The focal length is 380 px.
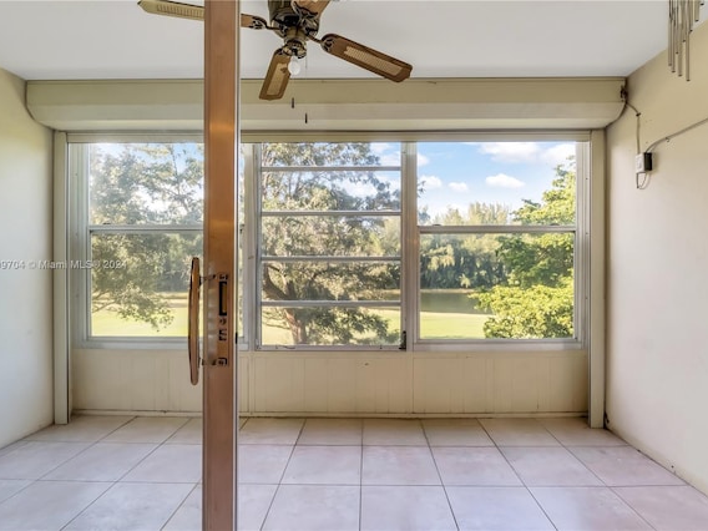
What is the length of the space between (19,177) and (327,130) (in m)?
2.15

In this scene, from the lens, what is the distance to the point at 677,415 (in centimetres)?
211

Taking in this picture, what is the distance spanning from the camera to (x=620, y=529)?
1708 mm

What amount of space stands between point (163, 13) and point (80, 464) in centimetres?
254

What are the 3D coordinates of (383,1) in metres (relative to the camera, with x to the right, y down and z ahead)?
(0.15, -1.33, 1.89)

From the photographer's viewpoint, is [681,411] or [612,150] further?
[612,150]

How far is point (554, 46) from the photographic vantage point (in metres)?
2.24

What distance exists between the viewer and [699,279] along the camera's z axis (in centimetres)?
196

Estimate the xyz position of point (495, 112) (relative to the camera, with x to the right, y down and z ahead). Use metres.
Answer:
(1.02, -1.10, 2.67)

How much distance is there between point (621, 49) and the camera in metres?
2.25

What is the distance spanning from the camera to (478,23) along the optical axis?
6.68 feet

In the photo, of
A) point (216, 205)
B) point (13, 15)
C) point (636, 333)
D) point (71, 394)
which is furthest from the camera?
point (71, 394)

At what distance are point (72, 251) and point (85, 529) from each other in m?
1.95

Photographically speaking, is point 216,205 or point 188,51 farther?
point 188,51

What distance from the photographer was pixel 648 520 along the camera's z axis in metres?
1.76

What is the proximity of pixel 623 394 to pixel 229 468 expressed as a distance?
2753 mm

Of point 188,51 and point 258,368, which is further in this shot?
point 258,368

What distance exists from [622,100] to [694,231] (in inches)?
44.4

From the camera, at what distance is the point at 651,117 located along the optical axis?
234 centimetres

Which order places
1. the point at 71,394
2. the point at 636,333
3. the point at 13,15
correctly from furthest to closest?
the point at 71,394 > the point at 636,333 > the point at 13,15

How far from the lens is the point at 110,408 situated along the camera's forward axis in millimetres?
3022

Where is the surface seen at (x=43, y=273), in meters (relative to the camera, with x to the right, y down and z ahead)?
(-2.27, 0.06, 2.82)

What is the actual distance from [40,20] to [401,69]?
77.7 inches
